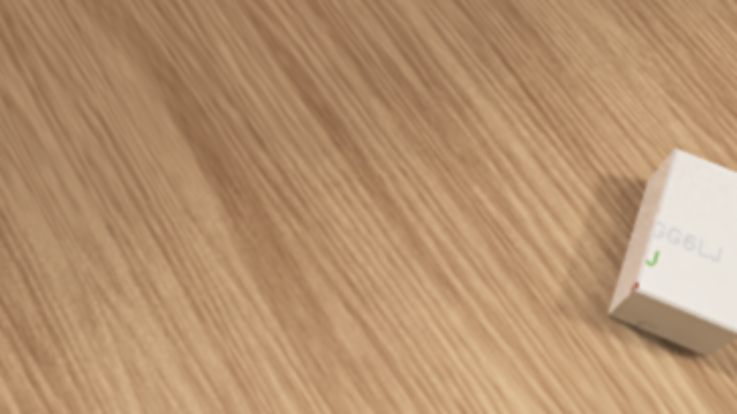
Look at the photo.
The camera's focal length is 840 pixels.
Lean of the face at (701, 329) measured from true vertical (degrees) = 1
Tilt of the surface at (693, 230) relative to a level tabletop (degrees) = 0
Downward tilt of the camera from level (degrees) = 59
